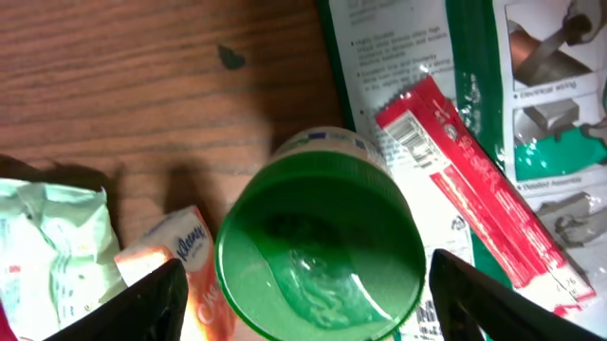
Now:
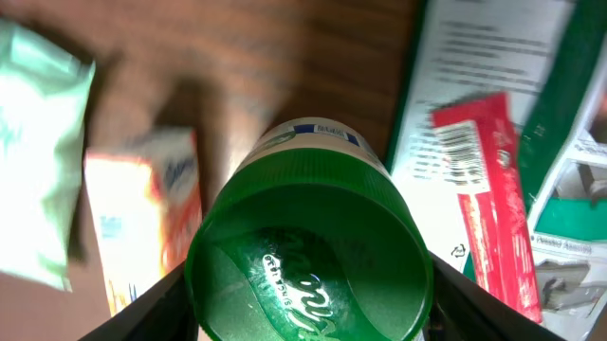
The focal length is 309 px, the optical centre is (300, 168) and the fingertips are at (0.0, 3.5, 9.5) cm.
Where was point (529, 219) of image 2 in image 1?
[507, 172]
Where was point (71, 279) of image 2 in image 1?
out of view
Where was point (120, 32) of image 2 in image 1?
[116, 150]
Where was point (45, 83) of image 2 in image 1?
[75, 219]
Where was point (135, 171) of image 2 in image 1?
[152, 259]
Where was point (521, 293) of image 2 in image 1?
[531, 242]
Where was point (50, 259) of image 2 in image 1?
out of view
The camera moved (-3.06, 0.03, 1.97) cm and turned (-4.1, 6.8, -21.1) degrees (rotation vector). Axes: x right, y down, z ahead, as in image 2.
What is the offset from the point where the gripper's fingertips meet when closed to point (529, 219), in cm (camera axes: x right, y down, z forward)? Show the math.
Match in image 1: (507, 172)
Lens distortion: small
Without the rotation = (507, 172) rotated by (4.1, -6.8, 21.1) degrees = (447, 213)
Parallax in x = 447 − 529 = -82 px
Pixels from centre = 447 − 300 = 147 px
Depth = (focal length × move right − pixels from centre × move ahead) / parallax = (309 × (-3.06) − 147 × 1.97) / (-82) = (-945.54 − 289.59) / (-82) = -1235.13 / (-82) = 15.1 cm
Right of the camera ≈ 11.4 cm
Down from the camera ≈ 2.5 cm
Offset = (right, down, depth) − fingertips = (11.4, 2.5, 15.1) − (0.0, 3.5, 9.5) = (11.4, -1.0, 5.6) cm
Would closing now pinch that exact spot? no
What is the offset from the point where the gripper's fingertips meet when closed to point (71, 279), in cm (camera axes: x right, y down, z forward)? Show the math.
Match in image 1: out of view, so can't triangulate
Estimated depth ≈ 18.6 cm
Right of the camera ≈ -14.0 cm
Down from the camera ≈ 6.8 cm
Offset = (right, down, depth) − fingertips = (-14.0, 6.8, 18.6) − (0.0, 3.5, 9.5) = (-14.0, 3.3, 9.1) cm
Would closing now pinch that exact spot? no
